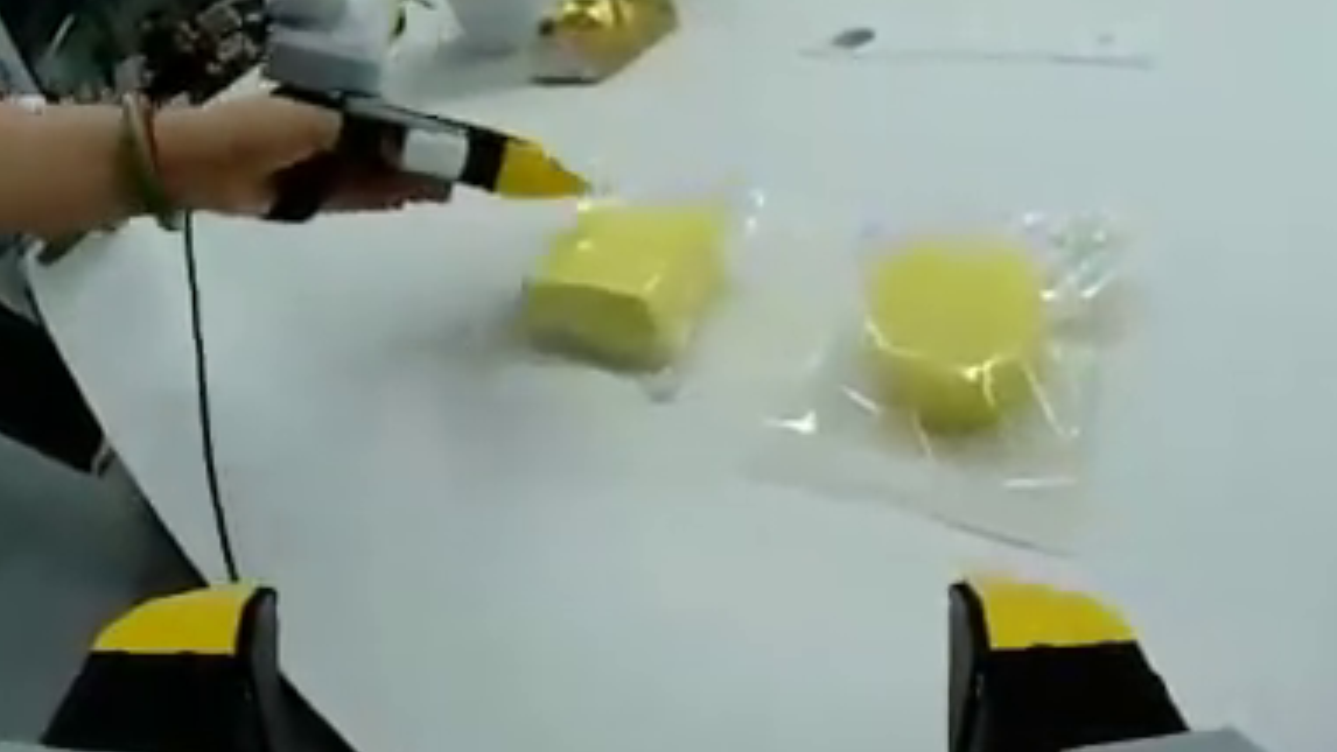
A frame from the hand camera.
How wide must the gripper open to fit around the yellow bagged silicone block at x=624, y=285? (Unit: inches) 3.7 inches
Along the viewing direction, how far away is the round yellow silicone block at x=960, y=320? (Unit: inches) 10.3 inches
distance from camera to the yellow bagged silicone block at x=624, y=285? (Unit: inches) 13.8 inches
